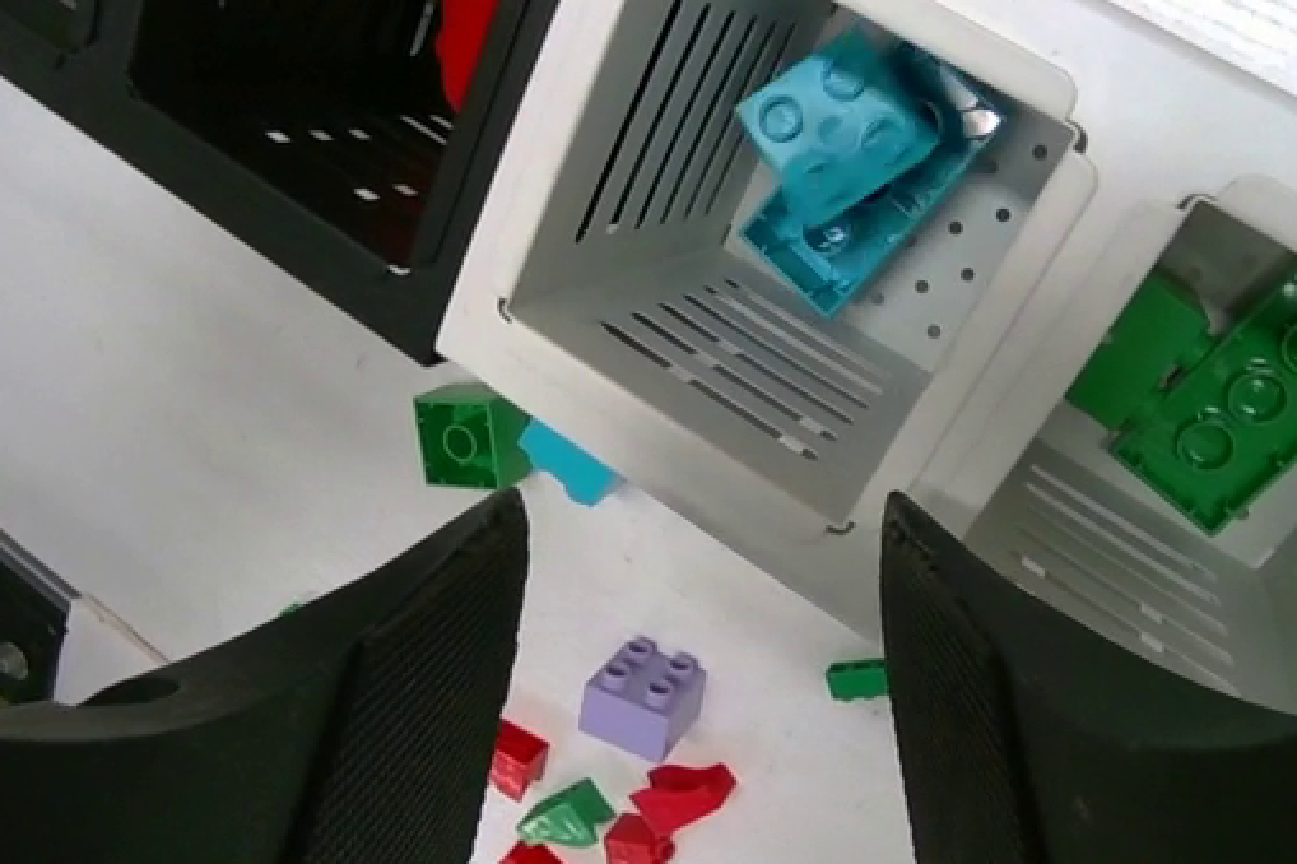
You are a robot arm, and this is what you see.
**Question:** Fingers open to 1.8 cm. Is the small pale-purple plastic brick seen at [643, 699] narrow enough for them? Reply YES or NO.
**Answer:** NO.

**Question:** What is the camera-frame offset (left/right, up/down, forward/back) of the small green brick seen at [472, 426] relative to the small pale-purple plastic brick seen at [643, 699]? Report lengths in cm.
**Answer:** 5.8 cm to the left, 9.0 cm up, 0.7 cm forward.

